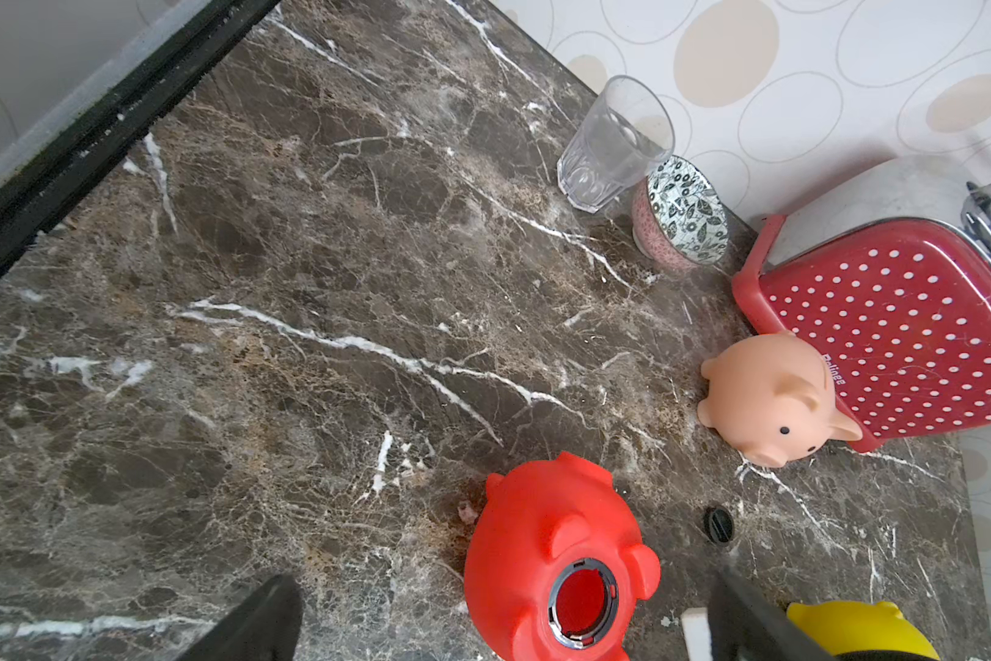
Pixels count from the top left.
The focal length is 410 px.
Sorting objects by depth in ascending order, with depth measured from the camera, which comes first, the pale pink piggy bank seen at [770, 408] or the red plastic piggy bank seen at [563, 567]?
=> the red plastic piggy bank
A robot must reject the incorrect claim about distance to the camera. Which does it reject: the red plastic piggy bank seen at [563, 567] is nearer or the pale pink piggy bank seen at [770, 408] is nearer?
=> the pale pink piggy bank is nearer
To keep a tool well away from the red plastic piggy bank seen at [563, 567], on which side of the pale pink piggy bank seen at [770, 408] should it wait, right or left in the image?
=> right
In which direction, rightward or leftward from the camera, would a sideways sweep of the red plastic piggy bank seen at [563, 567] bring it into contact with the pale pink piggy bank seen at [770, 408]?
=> rightward
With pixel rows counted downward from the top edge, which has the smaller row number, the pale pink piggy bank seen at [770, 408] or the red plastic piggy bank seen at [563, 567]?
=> the pale pink piggy bank
